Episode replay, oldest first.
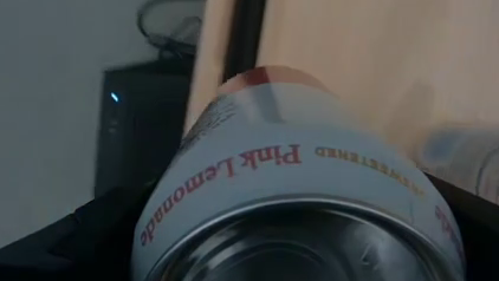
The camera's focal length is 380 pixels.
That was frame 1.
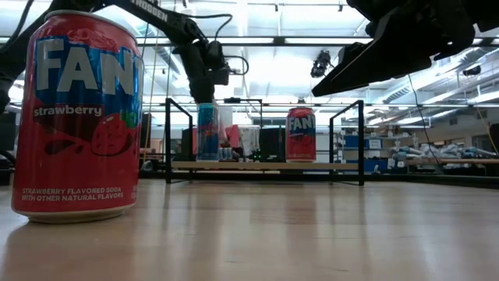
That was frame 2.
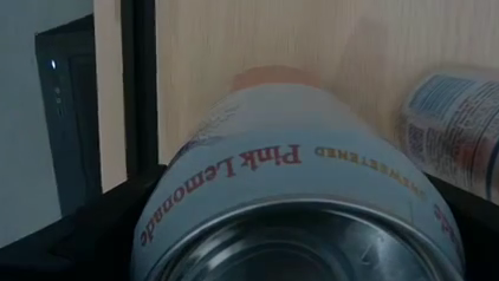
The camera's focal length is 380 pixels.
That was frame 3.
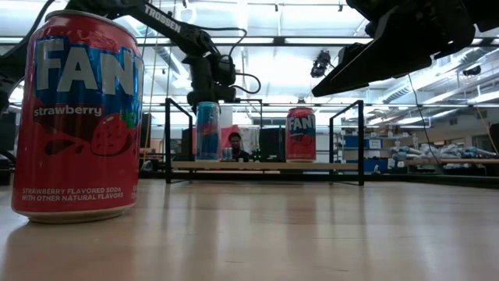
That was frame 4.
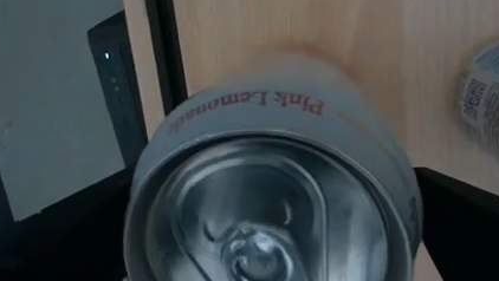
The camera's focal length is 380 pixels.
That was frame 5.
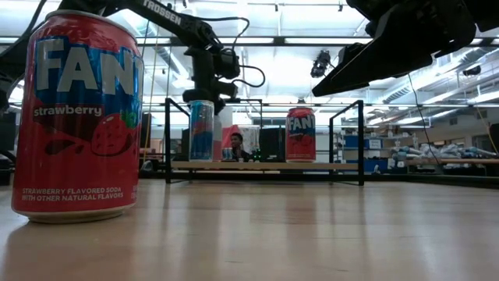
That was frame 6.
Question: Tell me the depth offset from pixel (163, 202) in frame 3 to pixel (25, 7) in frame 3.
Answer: Around 90.7 cm deeper.

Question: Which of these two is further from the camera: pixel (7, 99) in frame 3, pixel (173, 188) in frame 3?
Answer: Pixel (7, 99) in frame 3 is deeper.

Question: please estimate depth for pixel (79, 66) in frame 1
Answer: Roughly 110.4 cm from the viewpoint.

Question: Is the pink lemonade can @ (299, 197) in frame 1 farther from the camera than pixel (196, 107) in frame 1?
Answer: nope

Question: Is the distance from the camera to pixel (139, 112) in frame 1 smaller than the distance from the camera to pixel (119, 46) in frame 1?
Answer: yep

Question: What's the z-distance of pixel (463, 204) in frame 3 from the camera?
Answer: 8.0 cm, roughly.

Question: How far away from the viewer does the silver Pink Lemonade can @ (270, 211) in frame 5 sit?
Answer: It's roughly 7.7 cm from the lens.

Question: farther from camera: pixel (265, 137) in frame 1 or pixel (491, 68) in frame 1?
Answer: Pixel (491, 68) in frame 1.

